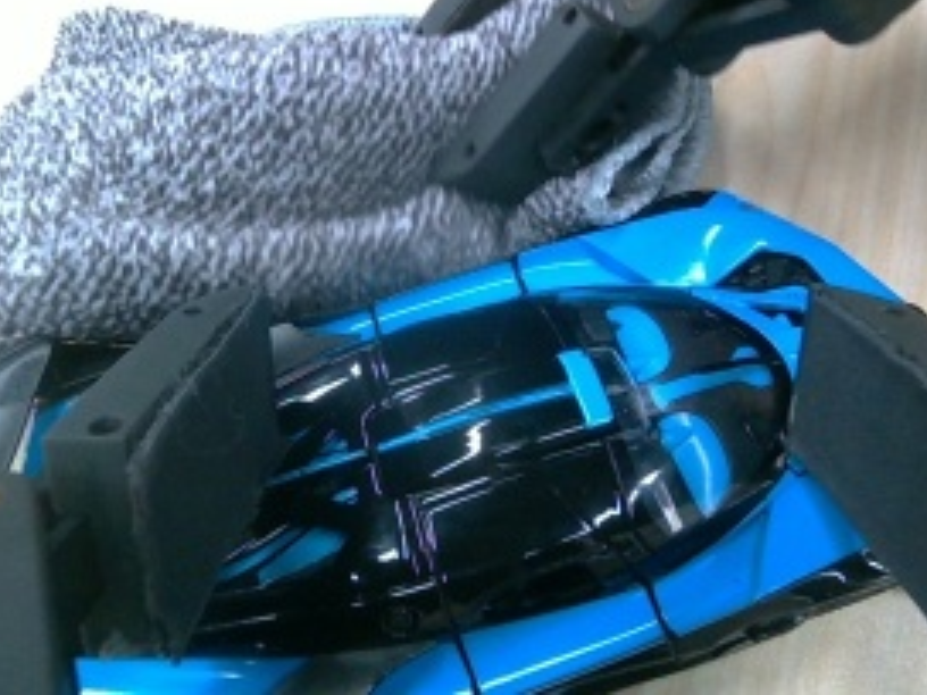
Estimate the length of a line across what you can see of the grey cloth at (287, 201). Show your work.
Actual size ≈ 4.8 cm
Edge pixels: (245, 35), (315, 309)
Size in pixels = √((315 − 245)² + (309 − 35)²) = 283 px
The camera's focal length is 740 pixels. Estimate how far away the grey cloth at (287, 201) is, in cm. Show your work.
Distance from the camera = focal length × actual size / size in pixels = 740 × 4.8 / 283 = 12.6 cm
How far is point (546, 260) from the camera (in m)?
0.124
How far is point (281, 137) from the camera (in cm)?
12.0
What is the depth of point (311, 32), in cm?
12.7
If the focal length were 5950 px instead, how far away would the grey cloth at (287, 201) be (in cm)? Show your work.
Distance from the camera = focal length × actual size / size in pixels = 5950 × 4.8 / 283 = 100.9 cm
